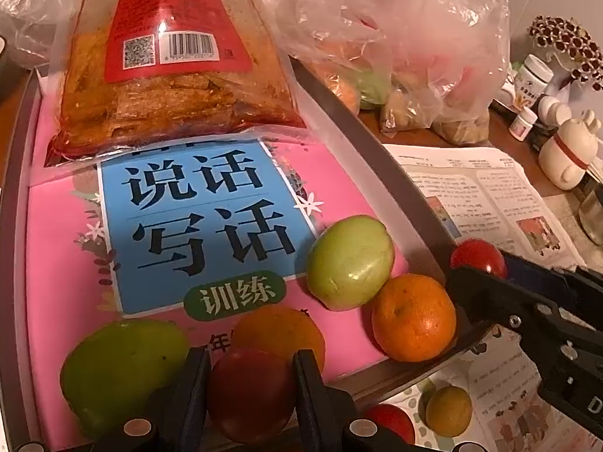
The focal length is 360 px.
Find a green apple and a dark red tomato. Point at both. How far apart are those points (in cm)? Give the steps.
Green apple: at (350, 261), depth: about 15.5 cm
Dark red tomato: at (252, 395), depth: about 10.1 cm
Gap across the image: about 5.9 cm
Depth gap = 15.5 - 10.1 = 5.4 cm
Straight-line distance = sqrt(gap across the image^2 + depth gap^2) = sqrt(5.9^2 + 5.4^2) = 8.0 cm
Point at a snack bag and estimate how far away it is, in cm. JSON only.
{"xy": [169, 42], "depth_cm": 18.3}
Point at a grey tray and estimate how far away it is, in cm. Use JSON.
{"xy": [7, 241], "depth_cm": 14.5}
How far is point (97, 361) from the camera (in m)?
0.107
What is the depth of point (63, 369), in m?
0.108
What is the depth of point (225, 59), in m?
0.202
